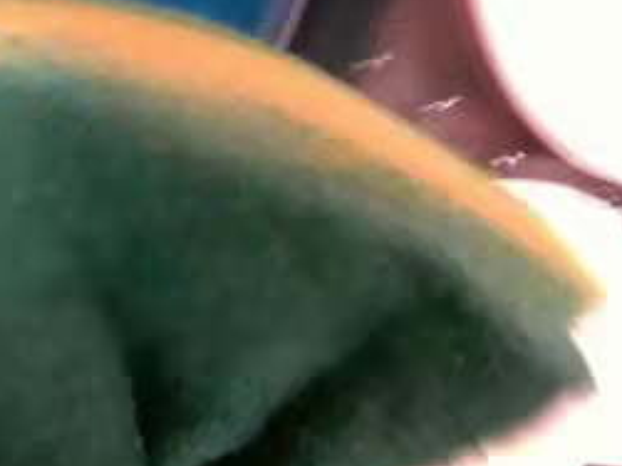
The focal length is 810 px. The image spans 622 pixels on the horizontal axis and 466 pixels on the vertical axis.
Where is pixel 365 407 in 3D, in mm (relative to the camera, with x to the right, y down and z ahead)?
(5, 19, 88)

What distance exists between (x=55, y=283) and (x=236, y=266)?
18mm

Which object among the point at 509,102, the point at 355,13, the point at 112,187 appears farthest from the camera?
the point at 509,102

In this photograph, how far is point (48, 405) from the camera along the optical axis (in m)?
0.069

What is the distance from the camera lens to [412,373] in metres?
0.088

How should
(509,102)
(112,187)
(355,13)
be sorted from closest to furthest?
(112,187), (355,13), (509,102)

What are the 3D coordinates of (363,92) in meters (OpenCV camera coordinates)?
(0.014, -0.042, 0.251)

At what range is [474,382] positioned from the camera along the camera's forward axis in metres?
0.089

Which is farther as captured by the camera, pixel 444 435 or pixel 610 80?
pixel 610 80

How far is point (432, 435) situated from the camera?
0.090 metres

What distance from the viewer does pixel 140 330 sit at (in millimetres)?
77

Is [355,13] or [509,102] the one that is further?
[509,102]

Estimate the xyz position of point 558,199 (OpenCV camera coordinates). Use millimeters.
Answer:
(81, -11, 298)

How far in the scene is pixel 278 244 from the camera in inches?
3.17

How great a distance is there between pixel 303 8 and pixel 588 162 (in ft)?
0.391

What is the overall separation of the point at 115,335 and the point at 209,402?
13 millimetres

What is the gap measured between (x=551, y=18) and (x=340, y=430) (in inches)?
8.54

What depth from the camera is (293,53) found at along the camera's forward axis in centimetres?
23.4

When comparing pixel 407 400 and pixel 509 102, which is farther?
pixel 509 102

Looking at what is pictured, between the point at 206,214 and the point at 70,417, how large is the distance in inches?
0.91

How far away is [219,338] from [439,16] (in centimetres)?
19.9

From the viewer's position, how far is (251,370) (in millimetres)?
83

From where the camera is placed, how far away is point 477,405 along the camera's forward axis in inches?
3.54
